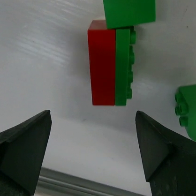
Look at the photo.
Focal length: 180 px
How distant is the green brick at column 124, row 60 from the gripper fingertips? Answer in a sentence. From the end effector fingertips to the green brick at column 124, row 60 it is 2.0in.
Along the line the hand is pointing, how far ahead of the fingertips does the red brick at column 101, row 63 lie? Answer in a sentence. The approach-axis offset between the TCP and the red brick at column 101, row 63 is 0.9in.
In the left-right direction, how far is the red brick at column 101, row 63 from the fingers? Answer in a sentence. The lateral offset of the red brick at column 101, row 63 from the gripper fingertips is 0.3in right.
